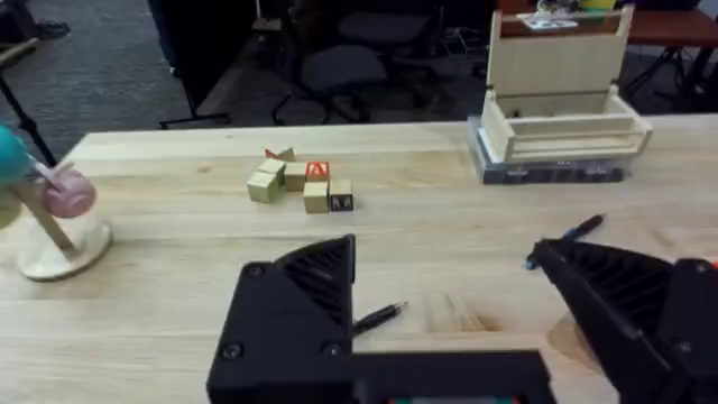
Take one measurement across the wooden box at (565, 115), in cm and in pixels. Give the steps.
Physical size ~ 17.2 cm
Edges: (563, 35), (567, 159)
Size in pixels = sqrt((567 - 563)**2 + (159 - 35)**2) = 124 px
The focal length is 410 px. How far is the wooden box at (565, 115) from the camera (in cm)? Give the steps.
Distance = focal length * physical size / size in pixels = 410 * 17.2 / 124 = 56.9 cm
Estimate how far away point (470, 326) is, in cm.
39.8
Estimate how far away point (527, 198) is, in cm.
52.1
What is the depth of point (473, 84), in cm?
247.0
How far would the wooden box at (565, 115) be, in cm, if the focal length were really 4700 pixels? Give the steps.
Distance = focal length * physical size / size in pixels = 4700 * 17.2 / 124 = 651.9 cm
